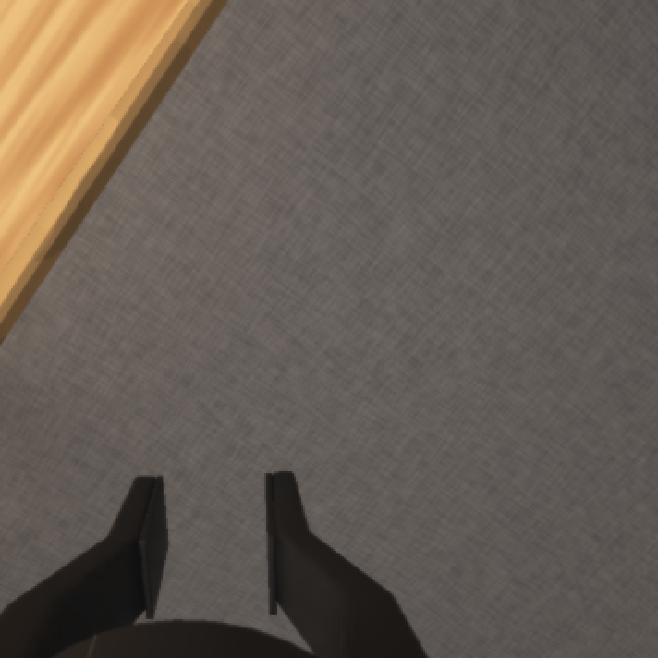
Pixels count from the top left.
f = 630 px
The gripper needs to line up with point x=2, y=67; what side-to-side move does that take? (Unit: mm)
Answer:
left: 46 mm
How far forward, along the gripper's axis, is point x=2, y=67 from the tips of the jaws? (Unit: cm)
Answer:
0.7 cm
